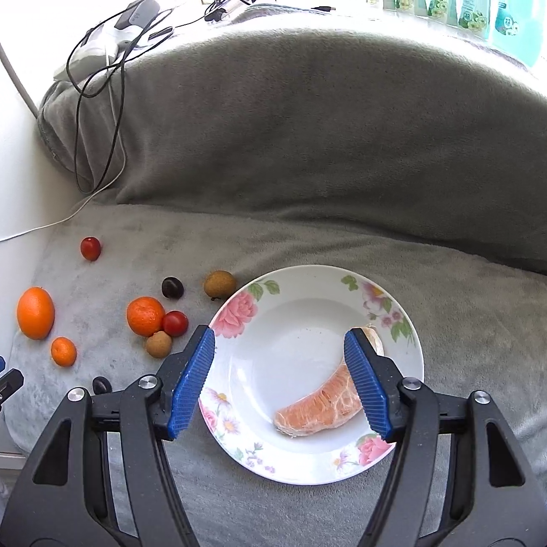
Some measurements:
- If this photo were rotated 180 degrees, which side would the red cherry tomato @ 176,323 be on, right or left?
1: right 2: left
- 1
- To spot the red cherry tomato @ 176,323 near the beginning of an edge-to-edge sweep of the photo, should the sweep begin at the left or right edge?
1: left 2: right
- 1
